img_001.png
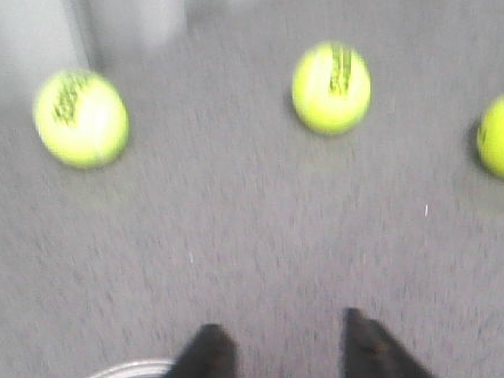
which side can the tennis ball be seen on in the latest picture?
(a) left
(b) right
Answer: (b)
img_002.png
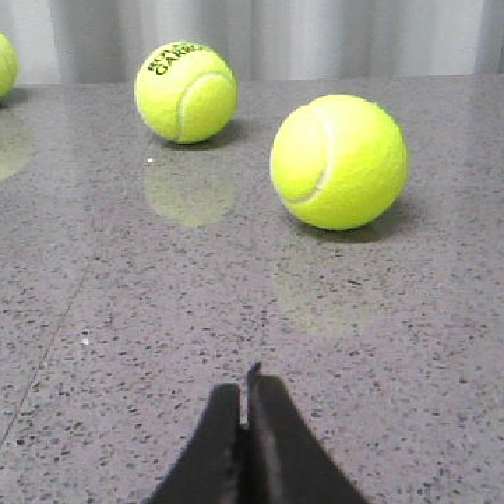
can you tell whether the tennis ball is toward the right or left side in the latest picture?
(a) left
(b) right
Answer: (b)
